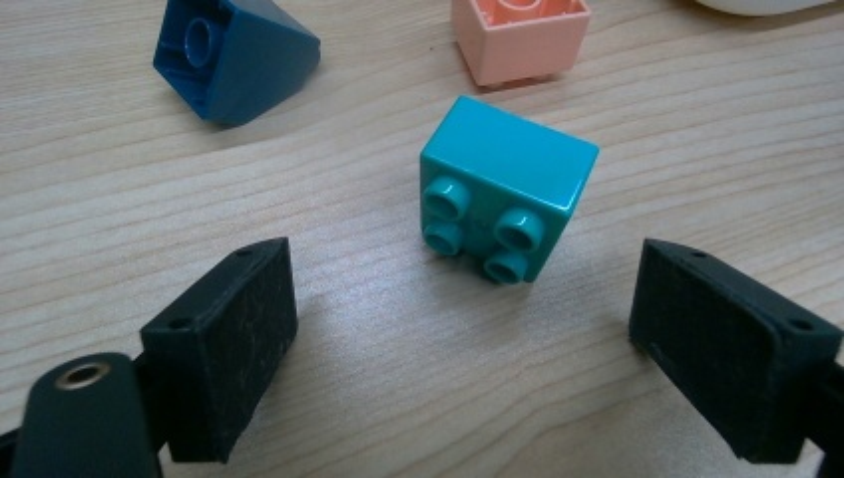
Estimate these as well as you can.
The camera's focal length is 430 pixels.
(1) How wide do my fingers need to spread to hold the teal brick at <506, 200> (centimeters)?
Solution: 3.1 centimeters
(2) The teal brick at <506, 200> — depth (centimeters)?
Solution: 8.5 centimeters
